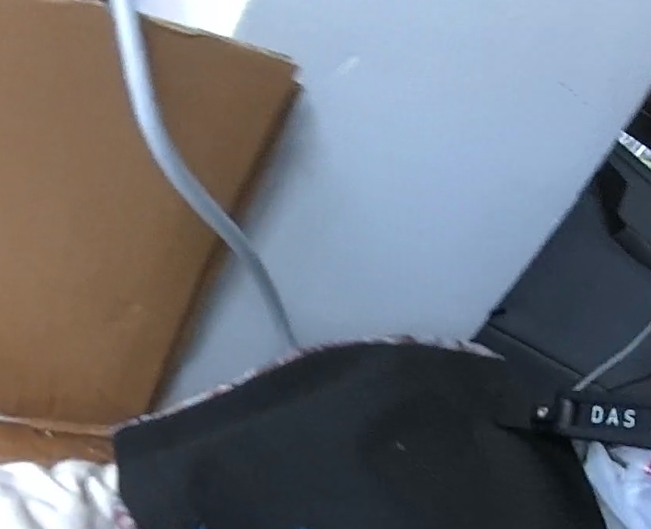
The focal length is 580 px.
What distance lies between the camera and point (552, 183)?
312mm

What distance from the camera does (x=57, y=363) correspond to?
253mm

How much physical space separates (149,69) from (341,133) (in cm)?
9.3

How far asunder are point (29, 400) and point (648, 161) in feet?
2.245

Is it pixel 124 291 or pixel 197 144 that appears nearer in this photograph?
pixel 197 144

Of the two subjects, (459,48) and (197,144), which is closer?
(197,144)

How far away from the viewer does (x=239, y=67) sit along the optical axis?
7.51 inches

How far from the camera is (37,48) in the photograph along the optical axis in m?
0.166

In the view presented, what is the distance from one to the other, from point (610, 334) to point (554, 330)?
8.2 cm

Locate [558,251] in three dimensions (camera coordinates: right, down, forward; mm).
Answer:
(239, -23, 562)

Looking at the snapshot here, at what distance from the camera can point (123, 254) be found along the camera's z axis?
22.8cm

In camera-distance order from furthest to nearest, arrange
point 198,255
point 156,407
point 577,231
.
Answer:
point 577,231
point 156,407
point 198,255

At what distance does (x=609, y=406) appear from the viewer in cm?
19.6

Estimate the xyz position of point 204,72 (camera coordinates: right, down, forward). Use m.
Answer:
(-0.039, -0.067, 0.187)

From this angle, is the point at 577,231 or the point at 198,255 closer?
the point at 198,255

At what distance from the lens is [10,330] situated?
23.4cm

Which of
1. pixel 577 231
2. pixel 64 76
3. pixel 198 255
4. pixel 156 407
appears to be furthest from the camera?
pixel 577 231

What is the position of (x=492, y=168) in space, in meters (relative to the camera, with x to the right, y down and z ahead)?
(0.086, -0.052, 0.288)

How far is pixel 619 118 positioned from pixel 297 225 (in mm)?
202

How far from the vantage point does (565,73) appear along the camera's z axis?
0.268 m

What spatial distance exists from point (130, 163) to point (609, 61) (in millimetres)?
245

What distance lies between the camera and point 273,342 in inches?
11.22

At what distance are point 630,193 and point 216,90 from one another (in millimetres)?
520
